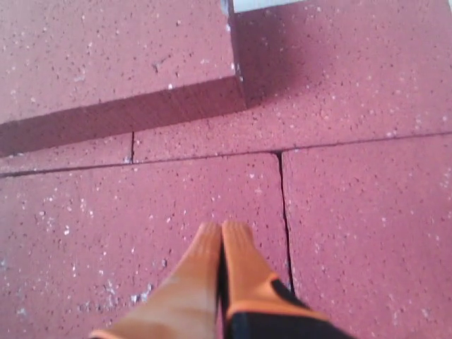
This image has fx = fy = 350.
I need to line up with the brick seen at (369, 205). How far sideways? Roughly is fine.
Answer:
Right 9 centimetres
How far must you still advance to be level with the brick seen at (369, 205)? Roughly is fine.
Answer:
9 centimetres
